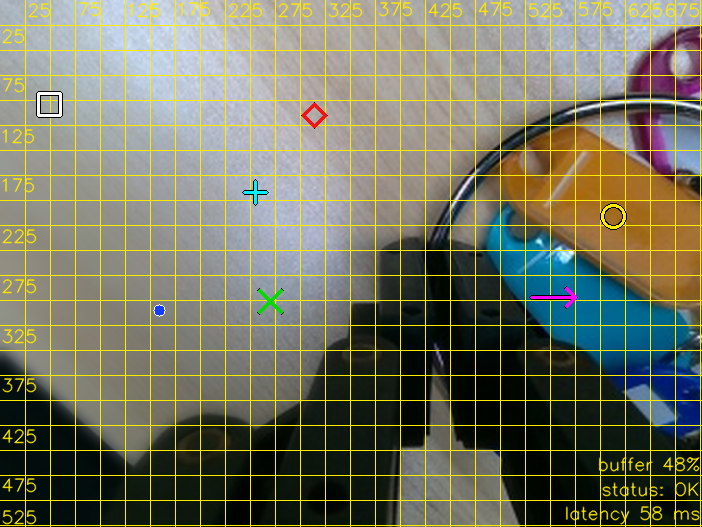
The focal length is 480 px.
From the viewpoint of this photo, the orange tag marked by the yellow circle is 3.5 inches away.
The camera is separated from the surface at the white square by 4.1 inches.
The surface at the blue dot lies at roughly 4.6 inches from the camera.
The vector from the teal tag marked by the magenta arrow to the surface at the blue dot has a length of 3.7 inches.
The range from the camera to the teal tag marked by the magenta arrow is 3.7 inches.
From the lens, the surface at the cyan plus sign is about 4.1 inches away.
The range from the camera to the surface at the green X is 4.4 inches.
